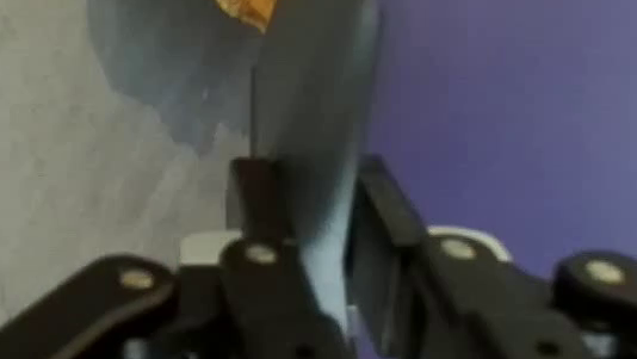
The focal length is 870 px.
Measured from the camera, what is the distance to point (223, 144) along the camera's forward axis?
45.5cm

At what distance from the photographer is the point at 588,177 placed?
530 millimetres

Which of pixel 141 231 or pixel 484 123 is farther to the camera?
pixel 484 123

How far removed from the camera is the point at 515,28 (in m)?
0.61

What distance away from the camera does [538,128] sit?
552 mm

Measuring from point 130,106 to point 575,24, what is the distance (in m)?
0.33

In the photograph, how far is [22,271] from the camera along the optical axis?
0.983ft

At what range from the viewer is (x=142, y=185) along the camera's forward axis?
378mm

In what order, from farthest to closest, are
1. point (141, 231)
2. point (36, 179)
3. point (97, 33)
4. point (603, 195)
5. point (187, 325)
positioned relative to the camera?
point (603, 195) > point (141, 231) > point (97, 33) > point (36, 179) > point (187, 325)

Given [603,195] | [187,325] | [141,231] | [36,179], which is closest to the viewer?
[187,325]

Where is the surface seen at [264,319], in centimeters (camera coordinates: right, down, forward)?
(-0.7, 1.6, 10.6)

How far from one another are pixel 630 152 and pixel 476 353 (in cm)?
45.4

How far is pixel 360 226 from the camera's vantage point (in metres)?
0.15

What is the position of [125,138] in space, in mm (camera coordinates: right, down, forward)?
(-82, -17, 364)

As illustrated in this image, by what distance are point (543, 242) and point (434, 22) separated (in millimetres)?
187

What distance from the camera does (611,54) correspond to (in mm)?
568

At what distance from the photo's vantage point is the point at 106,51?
34.9cm

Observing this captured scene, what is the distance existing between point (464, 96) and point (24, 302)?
0.36 meters

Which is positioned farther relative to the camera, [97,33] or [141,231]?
[141,231]

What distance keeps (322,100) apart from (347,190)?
18 millimetres

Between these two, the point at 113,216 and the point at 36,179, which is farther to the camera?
the point at 113,216

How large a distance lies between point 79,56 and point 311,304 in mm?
246

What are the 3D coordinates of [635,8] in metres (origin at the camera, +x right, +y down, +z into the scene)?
(0.190, -0.107, 0.580)
